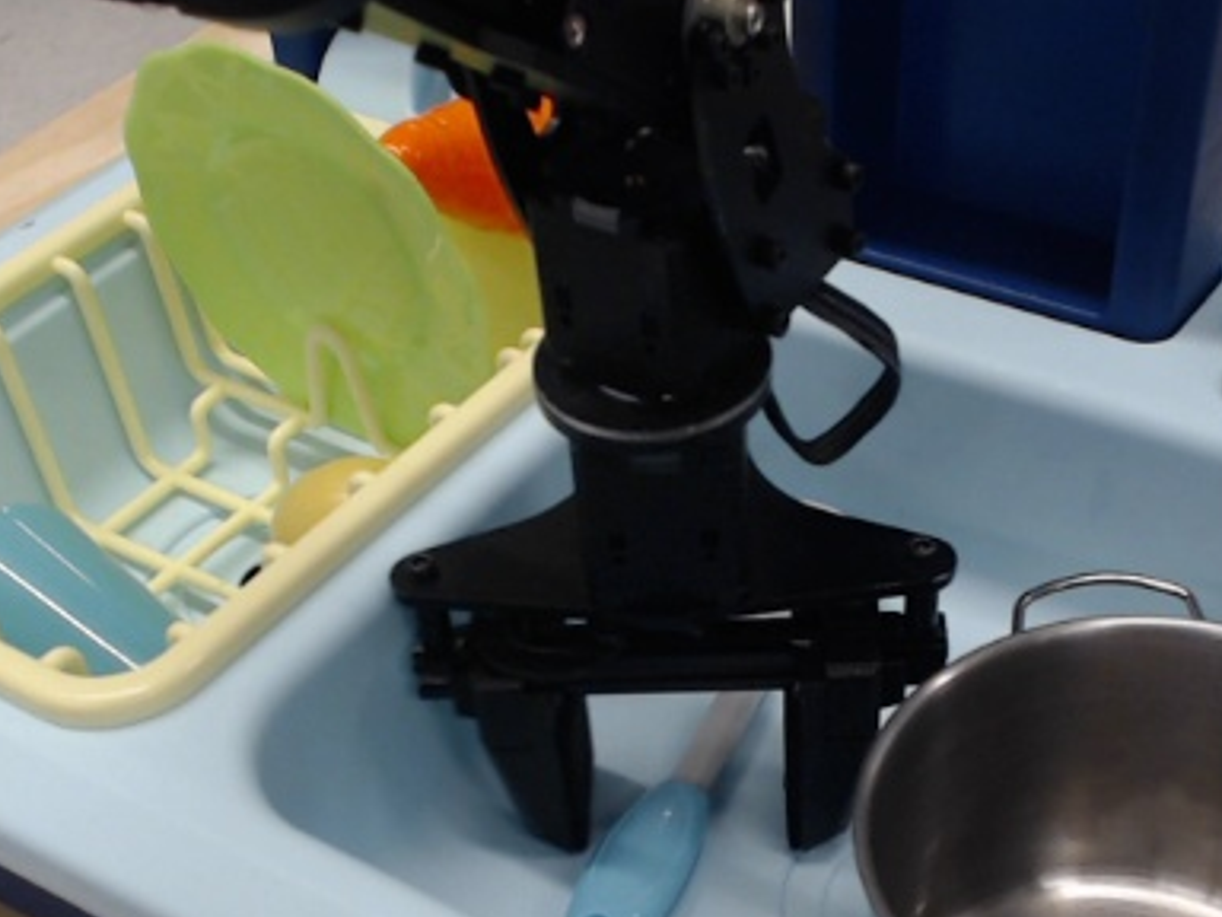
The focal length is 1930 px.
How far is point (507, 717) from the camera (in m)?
0.362
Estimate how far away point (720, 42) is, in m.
0.263
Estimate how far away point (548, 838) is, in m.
0.388
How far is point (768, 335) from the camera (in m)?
0.306
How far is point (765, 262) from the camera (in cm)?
29.7
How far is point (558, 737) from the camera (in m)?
0.370
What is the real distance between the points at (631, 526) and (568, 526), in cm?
3.4
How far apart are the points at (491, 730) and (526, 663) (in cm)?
1.5
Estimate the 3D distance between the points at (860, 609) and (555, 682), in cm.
5.9
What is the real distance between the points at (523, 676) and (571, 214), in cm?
9.3
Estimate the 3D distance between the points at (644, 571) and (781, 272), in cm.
6.2
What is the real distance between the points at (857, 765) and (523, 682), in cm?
6.6
